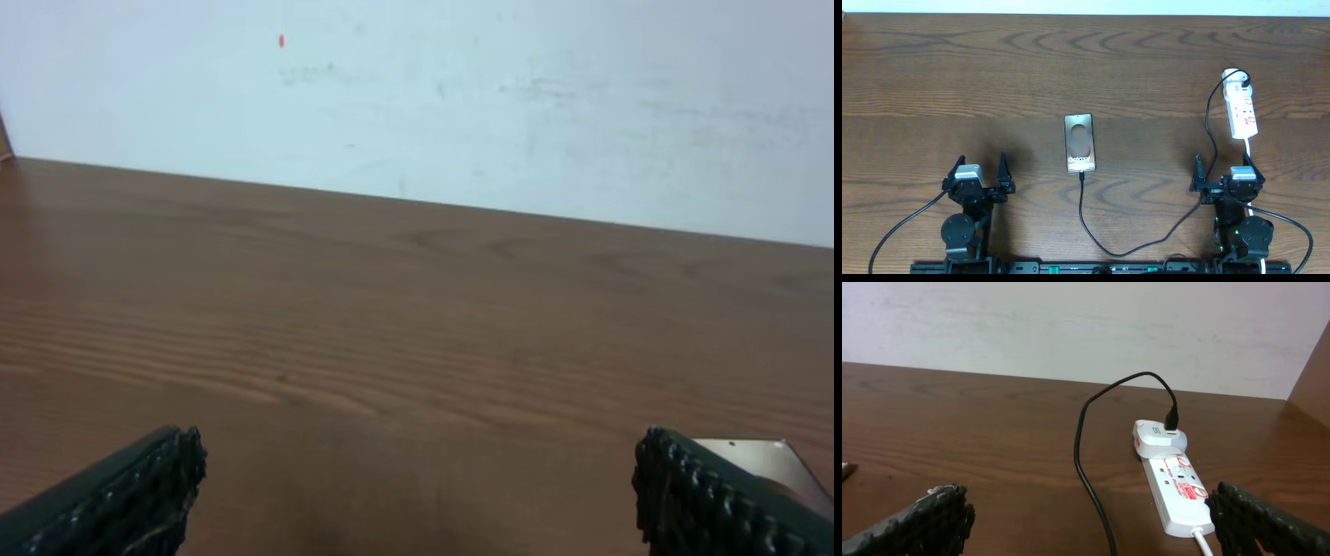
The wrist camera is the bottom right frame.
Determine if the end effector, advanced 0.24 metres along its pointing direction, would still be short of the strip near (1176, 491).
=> no
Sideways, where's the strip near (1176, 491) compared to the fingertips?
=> 4.3 inches to the right
